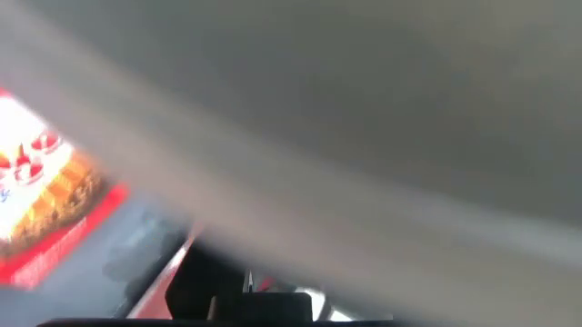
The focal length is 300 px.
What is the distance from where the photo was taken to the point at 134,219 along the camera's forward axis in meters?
0.250

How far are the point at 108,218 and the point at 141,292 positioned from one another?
0.068m

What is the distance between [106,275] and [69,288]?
2.6cm

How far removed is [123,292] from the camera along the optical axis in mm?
225

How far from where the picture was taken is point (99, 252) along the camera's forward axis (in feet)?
0.770

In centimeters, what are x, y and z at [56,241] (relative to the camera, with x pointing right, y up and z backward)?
(-16.6, -5.3, -21.0)

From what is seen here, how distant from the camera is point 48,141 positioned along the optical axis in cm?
16.0

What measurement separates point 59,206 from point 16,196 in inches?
1.31

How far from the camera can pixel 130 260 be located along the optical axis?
23.5cm

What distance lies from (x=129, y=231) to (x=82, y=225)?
34 millimetres

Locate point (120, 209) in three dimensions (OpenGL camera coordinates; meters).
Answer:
(-0.144, -0.036, -0.252)

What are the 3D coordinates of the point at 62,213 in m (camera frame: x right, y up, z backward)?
(-0.154, -0.032, -0.199)

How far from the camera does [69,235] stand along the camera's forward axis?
21.9 cm

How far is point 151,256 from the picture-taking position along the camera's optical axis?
23.9 centimetres

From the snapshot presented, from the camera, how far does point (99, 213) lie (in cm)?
23.5

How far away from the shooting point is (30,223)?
0.589ft

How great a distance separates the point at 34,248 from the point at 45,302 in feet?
0.162
